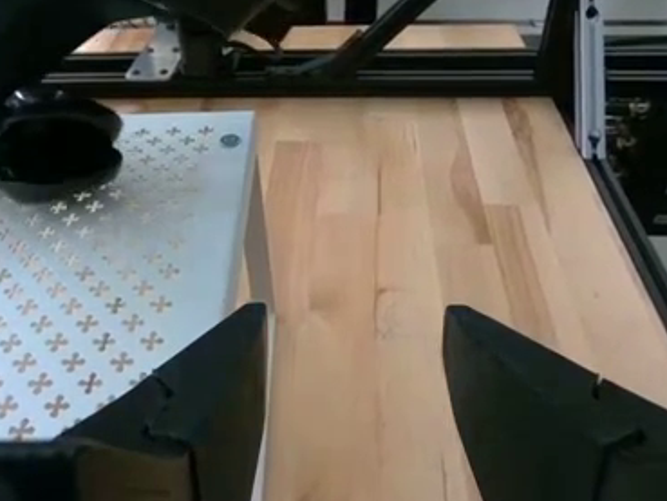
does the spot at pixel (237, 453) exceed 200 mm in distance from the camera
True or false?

False

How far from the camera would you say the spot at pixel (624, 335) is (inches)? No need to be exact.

15 in

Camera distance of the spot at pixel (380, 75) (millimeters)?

607 mm

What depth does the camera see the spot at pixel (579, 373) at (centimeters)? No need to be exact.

8 cm

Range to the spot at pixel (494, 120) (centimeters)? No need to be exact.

57 cm

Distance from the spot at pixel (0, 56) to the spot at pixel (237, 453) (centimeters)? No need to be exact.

18 cm

